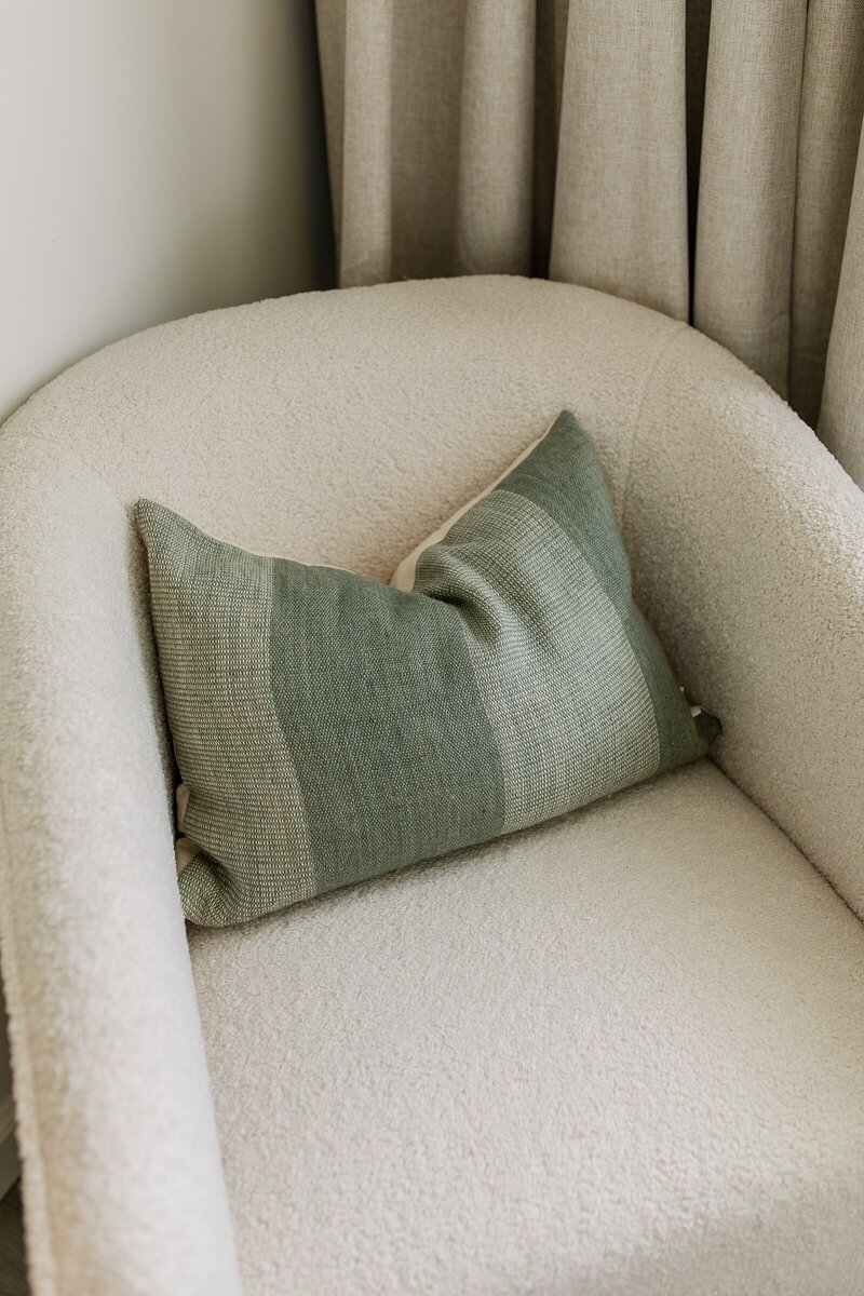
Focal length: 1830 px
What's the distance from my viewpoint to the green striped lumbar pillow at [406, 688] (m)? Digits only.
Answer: 1.76
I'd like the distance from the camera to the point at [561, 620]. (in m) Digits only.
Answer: 1.84
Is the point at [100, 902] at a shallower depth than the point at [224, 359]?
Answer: yes
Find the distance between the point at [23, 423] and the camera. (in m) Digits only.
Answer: 1.86
